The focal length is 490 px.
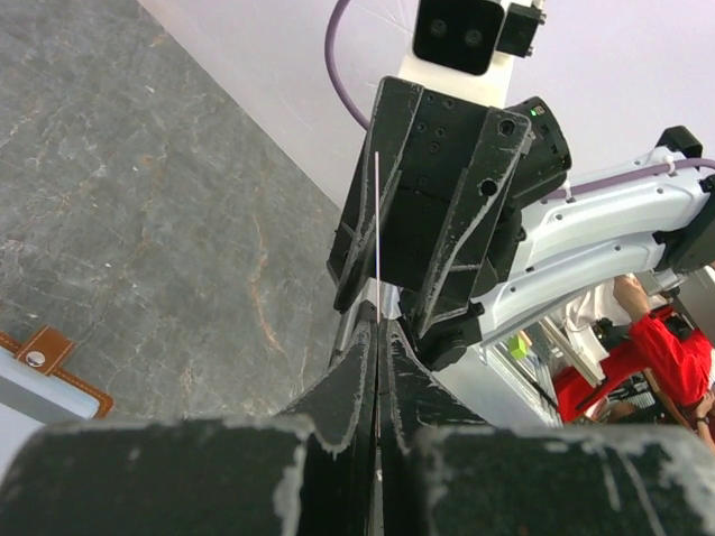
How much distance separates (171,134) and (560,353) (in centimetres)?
122.5

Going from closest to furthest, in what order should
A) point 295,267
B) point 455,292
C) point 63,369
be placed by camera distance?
point 455,292, point 63,369, point 295,267

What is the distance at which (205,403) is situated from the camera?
36.9 centimetres

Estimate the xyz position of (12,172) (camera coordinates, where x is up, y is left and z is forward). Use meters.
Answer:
(0.069, 0.246, 0.358)

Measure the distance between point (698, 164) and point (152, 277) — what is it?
47.0cm

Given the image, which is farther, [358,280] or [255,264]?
[255,264]

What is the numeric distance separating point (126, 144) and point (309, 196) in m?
0.28

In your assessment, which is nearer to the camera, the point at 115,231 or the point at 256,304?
the point at 115,231

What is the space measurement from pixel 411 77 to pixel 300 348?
12.18 inches

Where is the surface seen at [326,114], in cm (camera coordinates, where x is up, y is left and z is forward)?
(22.8, 4.5, 72.4)

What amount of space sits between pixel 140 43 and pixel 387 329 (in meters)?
0.60

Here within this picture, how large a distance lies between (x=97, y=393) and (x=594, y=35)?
687 millimetres

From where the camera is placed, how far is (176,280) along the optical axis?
41.7cm

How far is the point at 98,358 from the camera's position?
327 millimetres

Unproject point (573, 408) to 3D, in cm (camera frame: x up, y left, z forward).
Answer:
(-41.0, -62.8, 137.1)

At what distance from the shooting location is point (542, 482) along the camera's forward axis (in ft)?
0.10

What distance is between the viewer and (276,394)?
1.410 ft

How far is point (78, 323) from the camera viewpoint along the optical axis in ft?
1.08

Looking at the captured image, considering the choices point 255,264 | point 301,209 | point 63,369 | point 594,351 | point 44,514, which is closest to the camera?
point 44,514

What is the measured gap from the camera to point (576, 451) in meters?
0.03

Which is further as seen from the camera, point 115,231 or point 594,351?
point 594,351

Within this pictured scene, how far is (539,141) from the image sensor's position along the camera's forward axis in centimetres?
30.4

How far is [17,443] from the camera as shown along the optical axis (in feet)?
0.84
